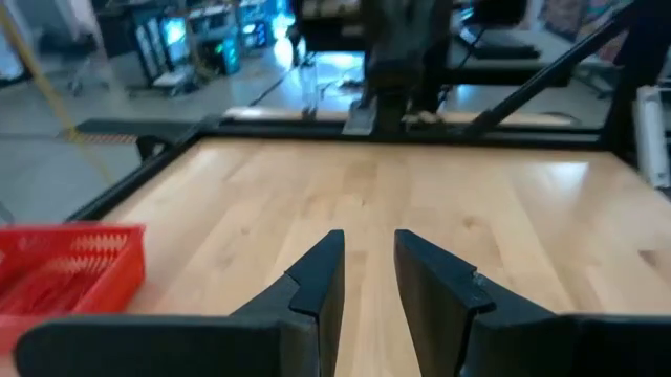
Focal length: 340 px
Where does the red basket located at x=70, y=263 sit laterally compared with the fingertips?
Left 11.1 inches
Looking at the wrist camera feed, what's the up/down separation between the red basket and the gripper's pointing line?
Down 5.1 inches
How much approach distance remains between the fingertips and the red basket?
Roughly 7.8 inches
